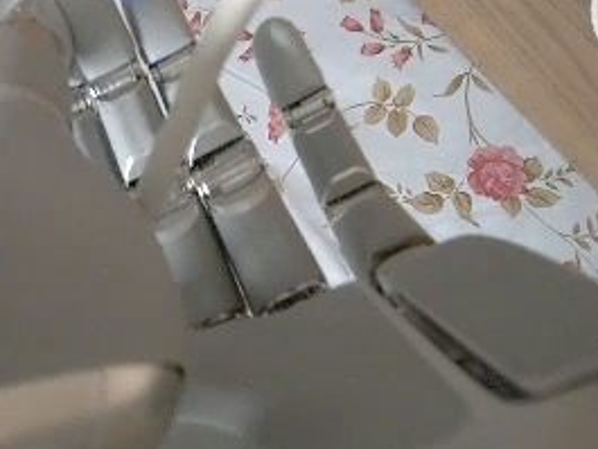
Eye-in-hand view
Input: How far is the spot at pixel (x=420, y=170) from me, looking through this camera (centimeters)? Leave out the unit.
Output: 47.3
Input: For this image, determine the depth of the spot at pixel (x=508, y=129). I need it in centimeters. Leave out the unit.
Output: 49.5
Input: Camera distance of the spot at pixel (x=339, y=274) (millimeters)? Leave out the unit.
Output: 439
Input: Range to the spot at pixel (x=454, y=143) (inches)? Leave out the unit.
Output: 19.1
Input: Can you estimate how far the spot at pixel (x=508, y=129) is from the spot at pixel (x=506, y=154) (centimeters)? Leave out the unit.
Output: 2.2
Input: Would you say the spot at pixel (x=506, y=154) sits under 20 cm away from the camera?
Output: no
